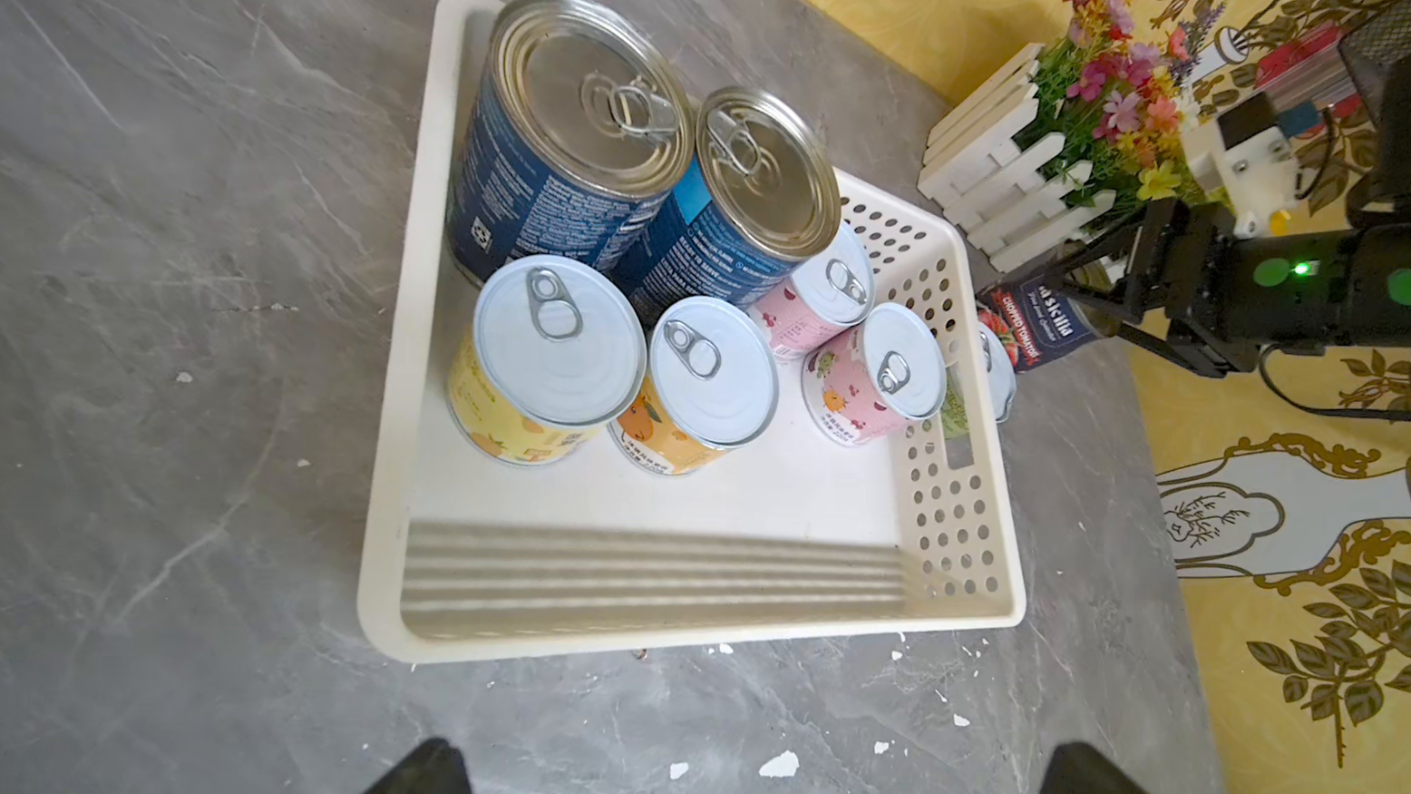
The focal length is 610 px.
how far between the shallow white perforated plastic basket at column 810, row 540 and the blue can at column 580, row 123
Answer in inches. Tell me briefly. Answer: approx 10.1 in
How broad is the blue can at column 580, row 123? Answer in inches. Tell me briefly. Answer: 3.3 in wide.
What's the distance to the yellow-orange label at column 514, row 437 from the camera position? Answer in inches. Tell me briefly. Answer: 10.5 in.
